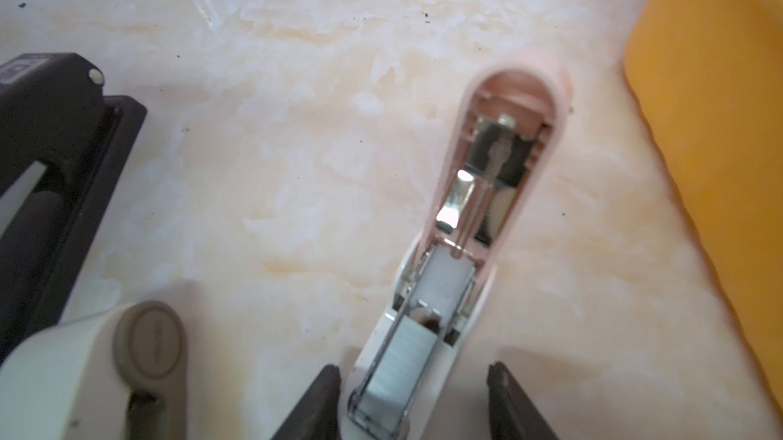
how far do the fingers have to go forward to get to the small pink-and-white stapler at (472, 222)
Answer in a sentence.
Projected onto the approach axis, the distance from the fingertips to the small pink-and-white stapler at (472, 222) comes to 0.5 in.
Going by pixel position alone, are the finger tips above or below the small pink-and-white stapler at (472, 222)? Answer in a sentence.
In the picture, the finger tips are below the small pink-and-white stapler at (472, 222).
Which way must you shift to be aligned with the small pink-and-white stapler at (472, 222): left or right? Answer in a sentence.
Relative to the gripper, the small pink-and-white stapler at (472, 222) is on the right.
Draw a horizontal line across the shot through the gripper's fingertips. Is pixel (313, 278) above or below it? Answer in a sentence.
In the shot, pixel (313, 278) is above the gripper's fingertips.
